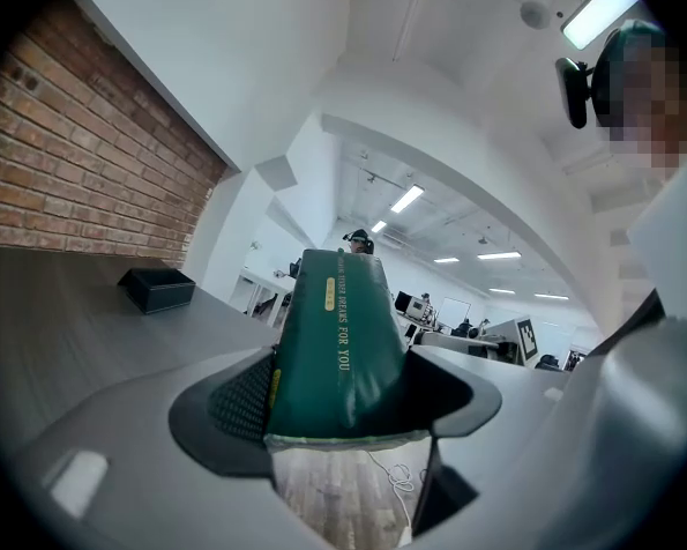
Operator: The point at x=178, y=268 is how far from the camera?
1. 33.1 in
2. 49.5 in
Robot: 1.
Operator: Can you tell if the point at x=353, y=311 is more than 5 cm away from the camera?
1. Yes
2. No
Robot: 1.
